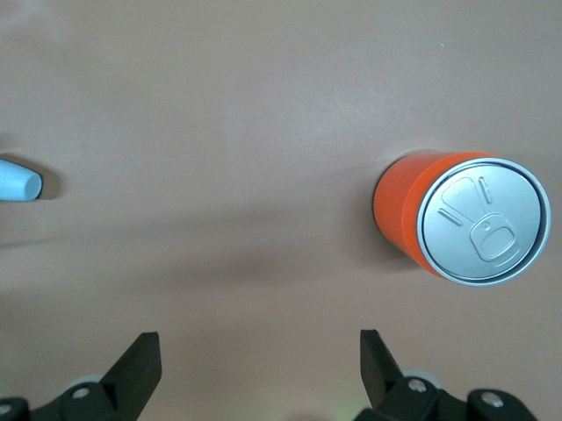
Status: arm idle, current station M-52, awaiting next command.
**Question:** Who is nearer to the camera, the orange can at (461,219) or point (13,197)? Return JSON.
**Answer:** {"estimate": "orange can at (461,219)"}

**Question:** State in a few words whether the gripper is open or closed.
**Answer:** The gripper is open.

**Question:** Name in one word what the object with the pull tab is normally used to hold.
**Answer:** Drinks

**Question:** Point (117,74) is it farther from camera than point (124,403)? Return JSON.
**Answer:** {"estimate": true}

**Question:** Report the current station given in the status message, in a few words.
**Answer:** Station M-52

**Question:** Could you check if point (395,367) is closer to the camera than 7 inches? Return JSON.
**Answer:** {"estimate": true}

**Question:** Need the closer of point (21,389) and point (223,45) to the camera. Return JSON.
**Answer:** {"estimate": "point (223,45)"}

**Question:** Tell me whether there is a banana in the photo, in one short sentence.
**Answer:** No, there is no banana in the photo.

